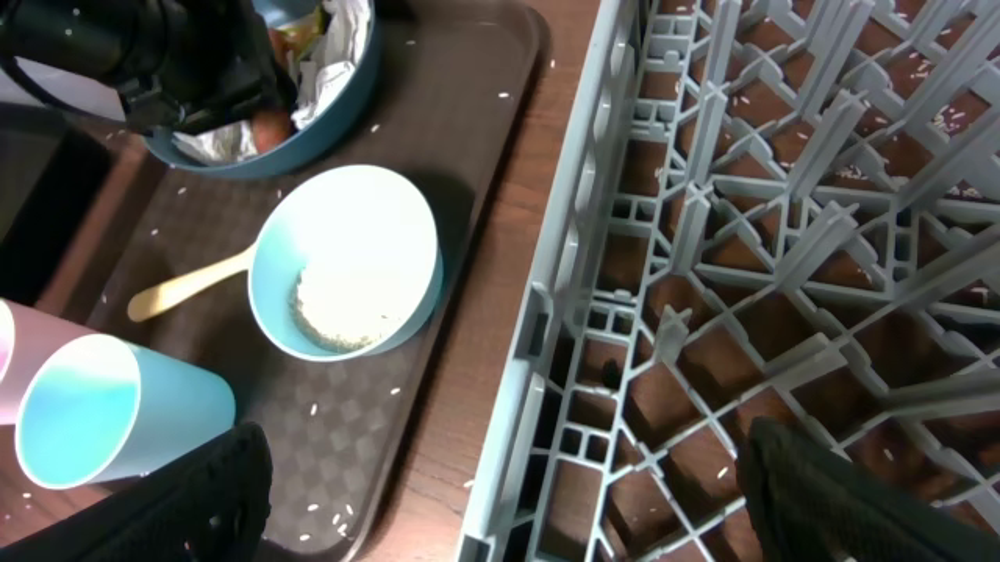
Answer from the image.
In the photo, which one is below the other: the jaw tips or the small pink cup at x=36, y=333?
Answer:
the jaw tips
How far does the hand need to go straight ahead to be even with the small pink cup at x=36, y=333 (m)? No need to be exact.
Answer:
0.19 m
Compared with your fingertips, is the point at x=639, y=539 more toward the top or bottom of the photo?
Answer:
bottom
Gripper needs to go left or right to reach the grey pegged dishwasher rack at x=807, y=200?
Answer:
right
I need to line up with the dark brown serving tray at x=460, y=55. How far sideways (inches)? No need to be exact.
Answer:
left by 1 in
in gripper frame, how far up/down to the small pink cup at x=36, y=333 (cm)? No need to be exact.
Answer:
down by 8 cm
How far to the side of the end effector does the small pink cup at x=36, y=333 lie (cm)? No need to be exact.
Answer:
left by 27 cm
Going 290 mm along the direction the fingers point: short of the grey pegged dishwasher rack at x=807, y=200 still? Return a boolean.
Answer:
false
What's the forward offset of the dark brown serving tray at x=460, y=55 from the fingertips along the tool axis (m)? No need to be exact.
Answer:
0.34 m
